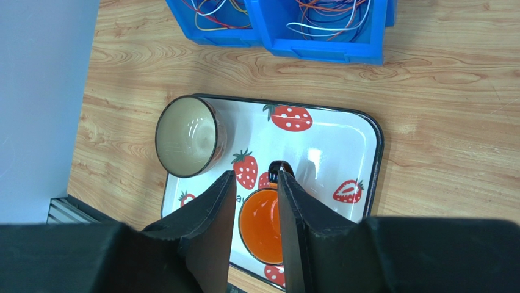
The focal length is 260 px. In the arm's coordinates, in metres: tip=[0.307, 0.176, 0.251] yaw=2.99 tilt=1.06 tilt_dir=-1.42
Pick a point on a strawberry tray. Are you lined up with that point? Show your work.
Strawberry tray: pixel (342, 152)
Spot straight below the gripper: (340, 173)
Offset right in the picture: about 0.004 m
Offset up in the picture: about 0.028 m
Picture right, in the arm's axes = (cos(yaw), sin(yaw)) = (cos(2.99), sin(2.99)) = (-0.989, 0.151)
Picture up, in the arm's axes = (-sin(yaw), cos(yaw)) = (-0.151, -0.989)
Move = offset right * picture right + offset up * picture up = 0.004 * (-0.989, 0.151) + 0.028 * (-0.151, -0.989) = (-0.008, -0.027) m
New position = tip + move = (0.307, 0.176) + (-0.008, -0.027) = (0.299, 0.149) m
Distance to move = sqrt((-0.008)^2 + (-0.027)^2) = 0.028 m
Lined up (within 0.02 m)? 0.028 >= 0.02, so no
